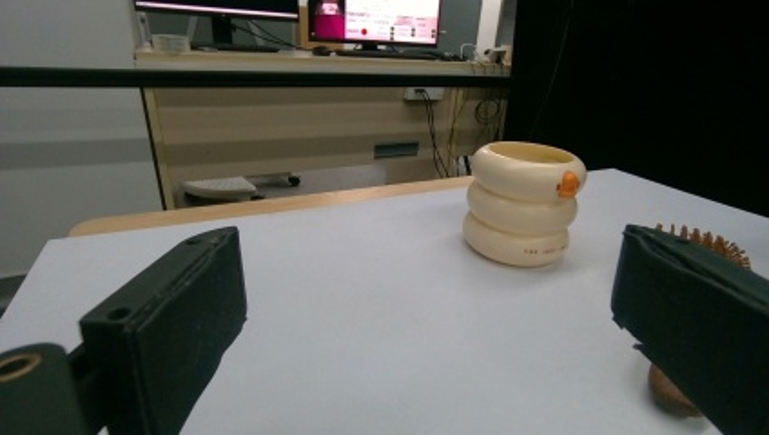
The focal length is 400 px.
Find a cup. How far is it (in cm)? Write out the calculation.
Position in the image: (523, 203)
Edges: (467, 196), (576, 212)
Apparent span = sqrt((576 - 467)^2 + (212 - 196)^2) = 110 px
Physical span ≈ 9.8 cm
Distance = focal length * physical span / apparent span = 400 * 9.8 / 110 = 35.6 cm
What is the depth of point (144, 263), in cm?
34.0
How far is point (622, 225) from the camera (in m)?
0.47
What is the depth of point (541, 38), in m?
1.40
